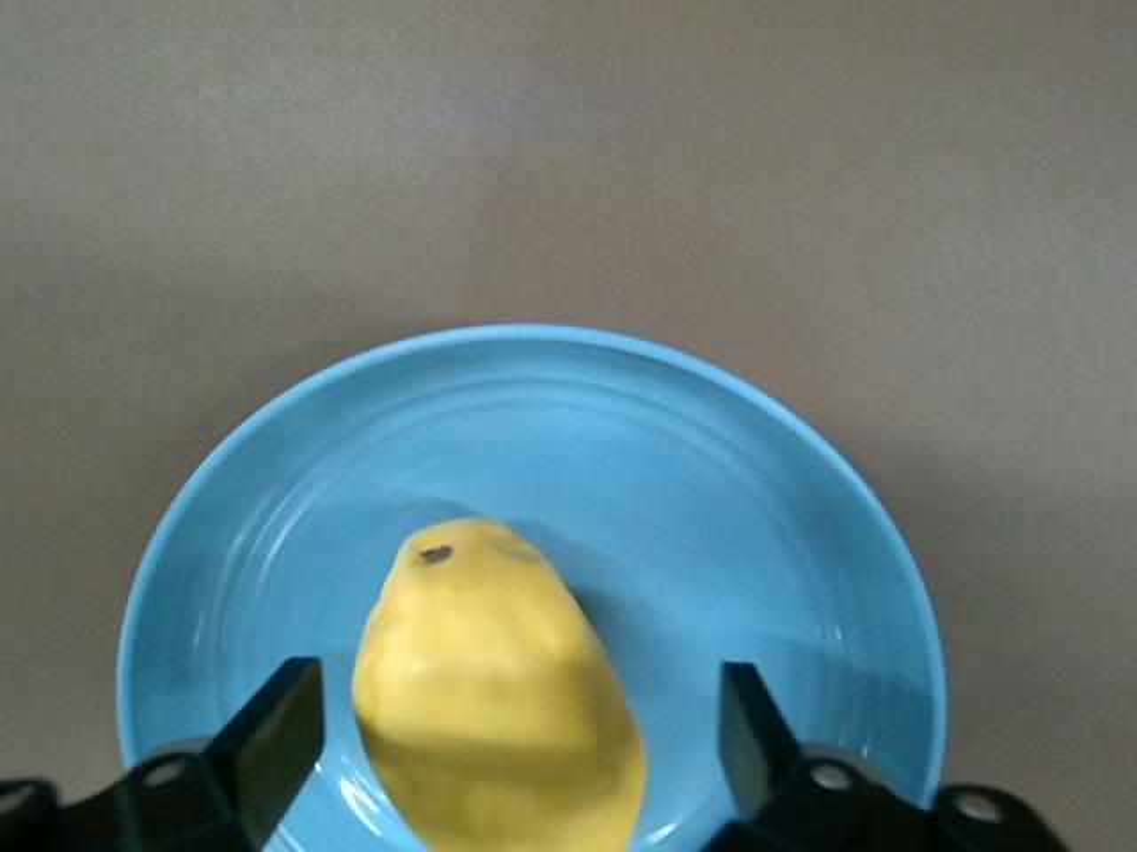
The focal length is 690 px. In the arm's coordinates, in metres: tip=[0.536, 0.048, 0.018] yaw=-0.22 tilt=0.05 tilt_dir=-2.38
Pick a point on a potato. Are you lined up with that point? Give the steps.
Potato: pixel (494, 691)
Where the gripper would land: (527, 678)
Gap right in the image ≈ -0.003 m
Gap up in the image ≈ 0.016 m
Image right, in the arm's axes = (cos(yaw), sin(yaw)) = (cos(-0.22), sin(-0.22)) = (0.976, -0.218)
Image up, in the arm's axes = (-sin(yaw), cos(yaw)) = (0.218, 0.976)
Move = gap right × image right + gap up × image up = -0.003 × (0.976, -0.218) + 0.016 × (0.218, 0.976) = (0.001, 0.016) m
Target = tip + move = (0.536, 0.048) + (0.001, 0.016) = (0.537, 0.064) m
Length of the move = √(0.001² + 0.016²) = 0.016 m
Lined up (within 0.02 m)? 0.016 < 0.02, so yes
